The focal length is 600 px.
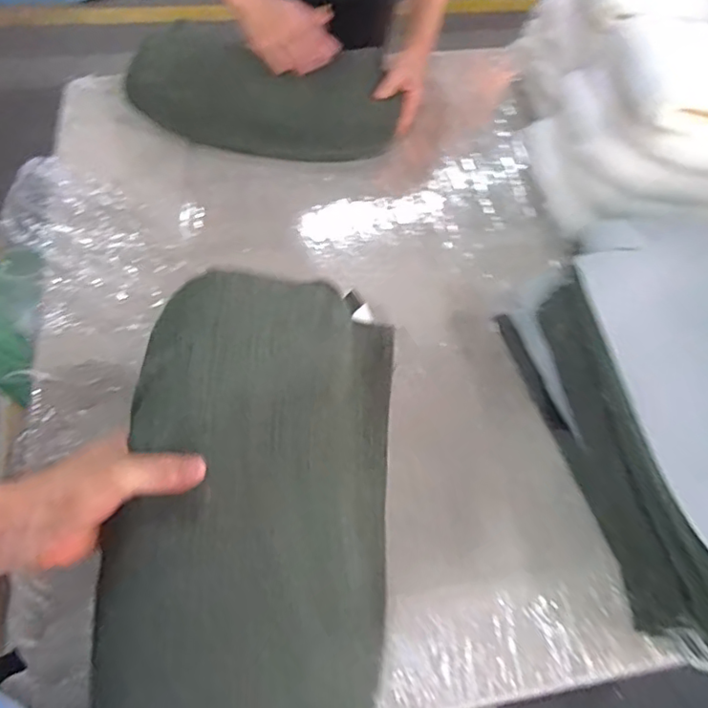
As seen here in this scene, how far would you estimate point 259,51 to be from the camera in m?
0.905

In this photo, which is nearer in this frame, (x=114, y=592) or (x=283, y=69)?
(x=114, y=592)

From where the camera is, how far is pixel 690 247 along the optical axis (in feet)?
2.425

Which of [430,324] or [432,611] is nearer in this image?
[432,611]

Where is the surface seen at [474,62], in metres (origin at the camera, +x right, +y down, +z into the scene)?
(0.234, -0.574, 1.134)

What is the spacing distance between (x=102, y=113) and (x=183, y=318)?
2.058 feet

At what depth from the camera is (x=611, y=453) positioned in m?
0.739

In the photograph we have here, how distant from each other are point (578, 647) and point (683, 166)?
1.900 feet

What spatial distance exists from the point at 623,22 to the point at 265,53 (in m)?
0.520

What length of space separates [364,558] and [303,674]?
10.5 centimetres

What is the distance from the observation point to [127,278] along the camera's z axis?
0.792 meters

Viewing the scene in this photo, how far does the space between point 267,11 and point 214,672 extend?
914 mm

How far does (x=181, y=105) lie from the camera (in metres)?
0.898

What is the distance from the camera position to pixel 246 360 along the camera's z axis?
1.665 ft

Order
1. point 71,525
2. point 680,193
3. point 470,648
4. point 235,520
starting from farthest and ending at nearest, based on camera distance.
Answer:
1. point 680,193
2. point 470,648
3. point 235,520
4. point 71,525

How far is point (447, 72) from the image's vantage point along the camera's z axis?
113.1 centimetres

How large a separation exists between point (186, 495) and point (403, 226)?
0.878 m

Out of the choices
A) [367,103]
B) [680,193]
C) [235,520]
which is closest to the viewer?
[235,520]

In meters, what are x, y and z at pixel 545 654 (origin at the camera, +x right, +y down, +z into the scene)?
(0.190, 0.299, 0.659)

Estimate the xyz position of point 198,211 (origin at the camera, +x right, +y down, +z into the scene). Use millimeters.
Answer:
(-233, -213, 855)

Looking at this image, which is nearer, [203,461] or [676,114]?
[203,461]

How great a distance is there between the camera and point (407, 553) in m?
0.663

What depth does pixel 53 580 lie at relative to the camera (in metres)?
0.616
